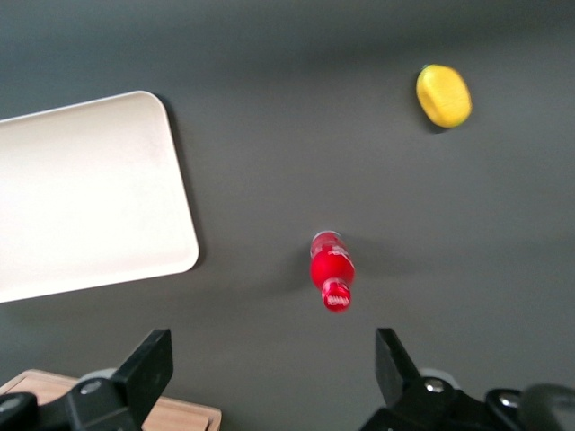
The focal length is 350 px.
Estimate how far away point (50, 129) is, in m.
0.495
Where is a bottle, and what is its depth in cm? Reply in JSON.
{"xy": [332, 269], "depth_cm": 35.8}
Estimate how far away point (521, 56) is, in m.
0.459
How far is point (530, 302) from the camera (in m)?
0.514
